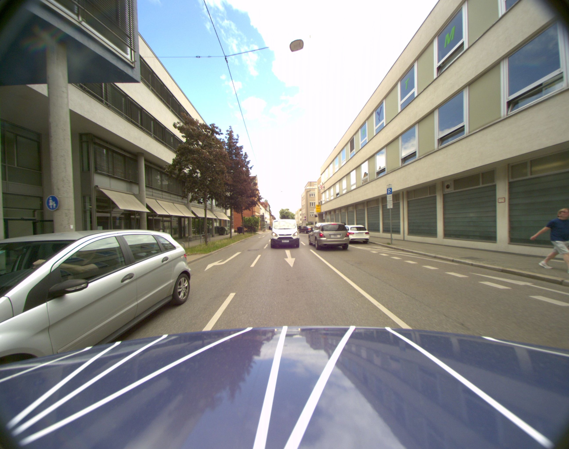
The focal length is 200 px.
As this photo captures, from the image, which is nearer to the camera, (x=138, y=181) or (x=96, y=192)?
(x=96, y=192)

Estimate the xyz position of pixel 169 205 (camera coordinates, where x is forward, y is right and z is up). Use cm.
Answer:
(1817, -1054, 189)

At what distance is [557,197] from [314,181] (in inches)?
2071

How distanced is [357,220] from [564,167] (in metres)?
19.0

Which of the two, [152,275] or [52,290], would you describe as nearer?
[52,290]

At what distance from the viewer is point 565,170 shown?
22.3ft

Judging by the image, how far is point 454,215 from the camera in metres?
11.2

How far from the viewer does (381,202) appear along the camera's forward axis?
1925cm

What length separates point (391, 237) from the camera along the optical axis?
57.7ft

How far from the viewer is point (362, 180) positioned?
2178 centimetres

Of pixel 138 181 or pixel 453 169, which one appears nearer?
pixel 453 169

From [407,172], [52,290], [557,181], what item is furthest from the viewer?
[407,172]

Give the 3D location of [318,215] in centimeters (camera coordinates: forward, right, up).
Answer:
(5667, 926, 321)

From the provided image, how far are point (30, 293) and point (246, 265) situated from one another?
6.94m

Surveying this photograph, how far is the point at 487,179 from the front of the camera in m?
9.38

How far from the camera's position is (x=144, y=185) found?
1439cm

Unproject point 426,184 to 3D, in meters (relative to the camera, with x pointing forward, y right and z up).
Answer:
(12.30, 8.65, 2.58)

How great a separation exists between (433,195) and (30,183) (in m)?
23.4

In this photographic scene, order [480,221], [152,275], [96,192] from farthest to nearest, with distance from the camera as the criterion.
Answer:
[96,192], [480,221], [152,275]

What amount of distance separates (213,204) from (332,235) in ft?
74.7

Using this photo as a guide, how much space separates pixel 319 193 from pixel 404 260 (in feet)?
139

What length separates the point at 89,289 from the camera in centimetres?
263

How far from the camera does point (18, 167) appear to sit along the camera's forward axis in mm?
10104
